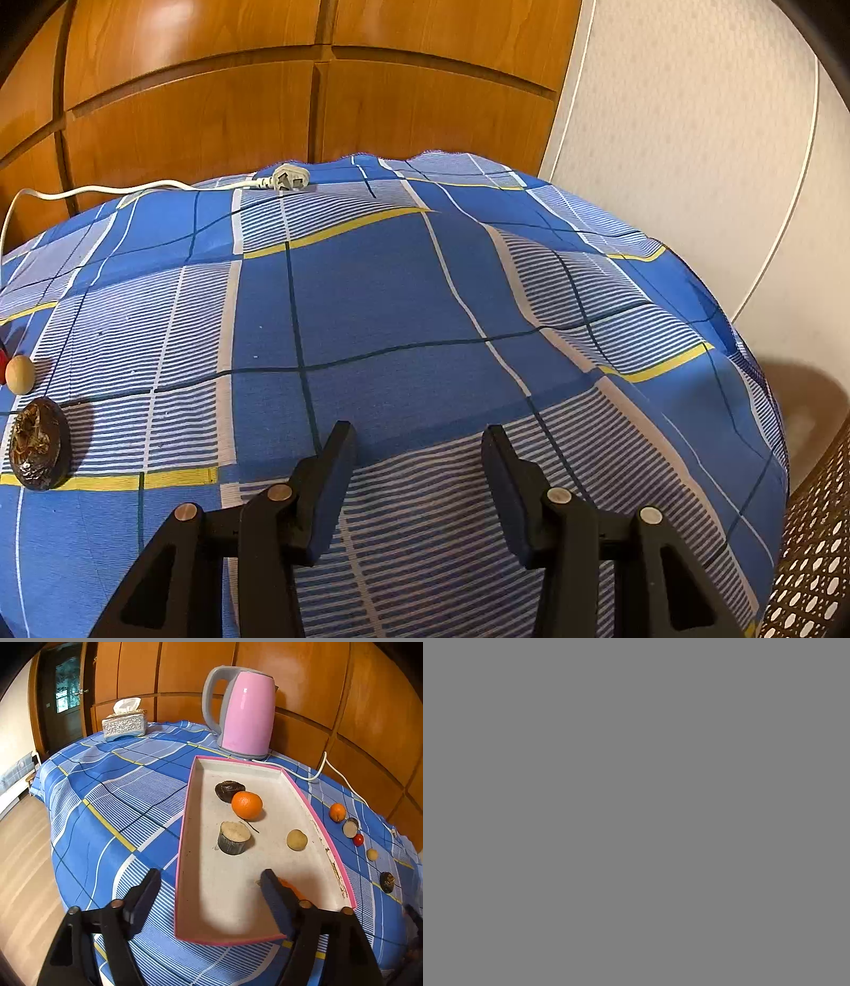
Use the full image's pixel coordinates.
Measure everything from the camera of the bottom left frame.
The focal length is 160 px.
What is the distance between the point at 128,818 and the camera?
197 millimetres

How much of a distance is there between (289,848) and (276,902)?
12.9 cm

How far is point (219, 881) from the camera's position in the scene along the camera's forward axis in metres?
0.15

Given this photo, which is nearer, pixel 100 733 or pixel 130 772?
pixel 130 772

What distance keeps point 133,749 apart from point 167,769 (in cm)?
19.2

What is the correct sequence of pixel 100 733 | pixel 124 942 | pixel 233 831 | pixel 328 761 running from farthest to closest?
pixel 100 733 → pixel 328 761 → pixel 233 831 → pixel 124 942

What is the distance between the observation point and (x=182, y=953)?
0.11 meters

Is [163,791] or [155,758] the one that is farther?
[155,758]

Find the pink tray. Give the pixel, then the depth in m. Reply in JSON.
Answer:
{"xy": [185, 827], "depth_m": 0.168}

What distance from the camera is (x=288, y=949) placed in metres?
0.11

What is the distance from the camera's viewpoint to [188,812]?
7.78 inches

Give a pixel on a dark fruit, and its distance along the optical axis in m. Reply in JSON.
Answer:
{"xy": [229, 791], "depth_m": 0.219}

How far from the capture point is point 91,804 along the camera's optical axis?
0.20m

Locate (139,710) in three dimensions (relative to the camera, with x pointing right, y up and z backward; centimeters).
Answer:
(-25.8, 42.3, -44.4)

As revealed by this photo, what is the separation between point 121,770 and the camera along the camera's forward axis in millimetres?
295

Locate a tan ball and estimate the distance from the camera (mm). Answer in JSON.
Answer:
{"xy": [296, 840], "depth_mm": 177}

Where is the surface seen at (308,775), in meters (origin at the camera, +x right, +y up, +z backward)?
(0.282, 0.144, -0.387)

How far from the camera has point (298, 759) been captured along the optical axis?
0.46 metres

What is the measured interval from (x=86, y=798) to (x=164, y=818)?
0.15m

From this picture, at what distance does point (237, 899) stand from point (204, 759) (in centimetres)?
25.2
